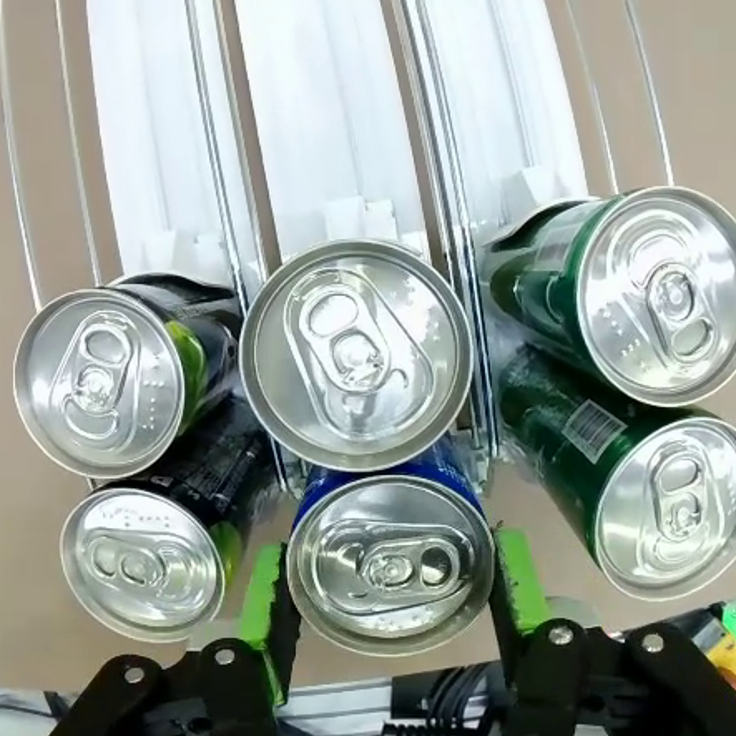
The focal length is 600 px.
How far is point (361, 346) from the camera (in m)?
0.13
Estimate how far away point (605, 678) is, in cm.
9.2
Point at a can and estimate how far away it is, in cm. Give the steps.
Position in the image: (354, 349)
Opposite edges: (240, 356), (472, 356)
Size in pixels = 472 - 240 = 232 px
Actual size ≈ 5.1 cm
Distance = focal length * actual size / size in pixels = 600 * 5.1 / 232 = 13.2 cm
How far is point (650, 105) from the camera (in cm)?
23.6
